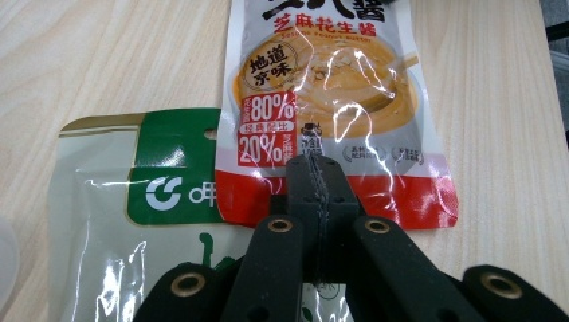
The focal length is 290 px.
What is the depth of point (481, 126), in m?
0.136
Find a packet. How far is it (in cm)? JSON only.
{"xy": [325, 90], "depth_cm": 11.1}
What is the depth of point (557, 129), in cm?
14.1
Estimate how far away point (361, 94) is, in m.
0.113
